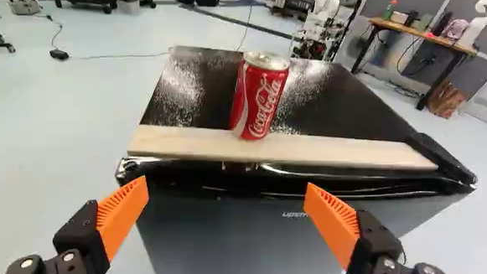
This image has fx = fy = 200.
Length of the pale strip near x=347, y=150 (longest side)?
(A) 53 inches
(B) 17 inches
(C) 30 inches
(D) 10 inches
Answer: B
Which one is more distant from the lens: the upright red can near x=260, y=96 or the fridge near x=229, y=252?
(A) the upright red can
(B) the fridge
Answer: B
